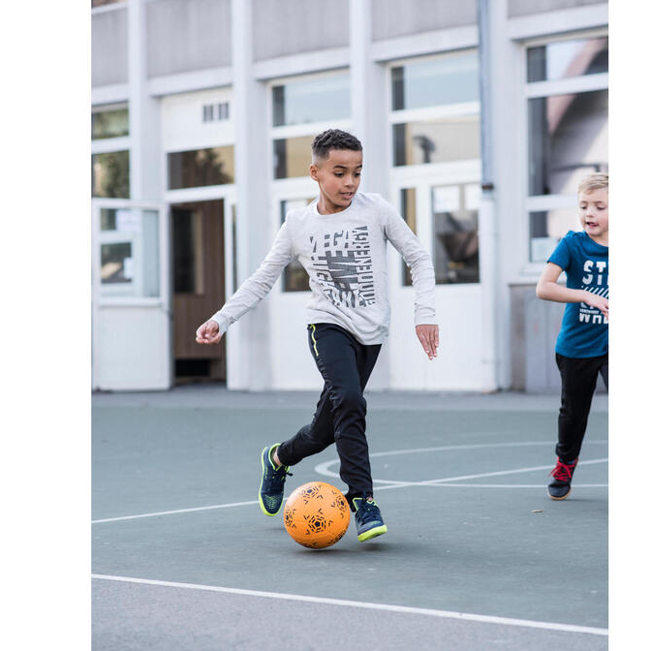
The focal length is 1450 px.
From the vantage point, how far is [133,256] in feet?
64.4

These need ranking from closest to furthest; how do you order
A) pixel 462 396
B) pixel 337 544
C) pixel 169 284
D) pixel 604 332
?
pixel 337 544 → pixel 604 332 → pixel 462 396 → pixel 169 284

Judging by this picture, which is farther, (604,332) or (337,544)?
(604,332)

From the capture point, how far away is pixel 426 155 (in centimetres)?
1752

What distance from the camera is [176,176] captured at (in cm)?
2013

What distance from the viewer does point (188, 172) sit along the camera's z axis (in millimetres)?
20021

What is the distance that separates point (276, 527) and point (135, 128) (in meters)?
14.0

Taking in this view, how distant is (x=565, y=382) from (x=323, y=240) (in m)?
1.81

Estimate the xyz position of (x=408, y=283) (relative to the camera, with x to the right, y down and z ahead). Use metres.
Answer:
(1.01, -0.51, 17.73)

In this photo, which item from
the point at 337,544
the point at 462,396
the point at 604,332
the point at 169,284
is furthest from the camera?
the point at 169,284

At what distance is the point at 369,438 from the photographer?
11502 mm

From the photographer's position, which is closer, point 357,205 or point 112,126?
point 357,205

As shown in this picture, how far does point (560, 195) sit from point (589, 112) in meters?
0.97

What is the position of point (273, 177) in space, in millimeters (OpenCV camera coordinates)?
(-677, -1931, 18986)

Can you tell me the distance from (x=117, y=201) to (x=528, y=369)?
622 centimetres

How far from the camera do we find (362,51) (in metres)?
17.4

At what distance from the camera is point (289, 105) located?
1876cm

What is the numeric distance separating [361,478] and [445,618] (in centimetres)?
164

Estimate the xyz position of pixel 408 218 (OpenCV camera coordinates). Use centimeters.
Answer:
(101, -130, 1763)

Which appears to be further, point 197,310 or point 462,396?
point 197,310

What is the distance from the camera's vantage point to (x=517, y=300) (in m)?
16.4

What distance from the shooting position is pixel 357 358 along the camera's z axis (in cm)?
619

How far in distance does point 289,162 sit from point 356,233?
12839 millimetres
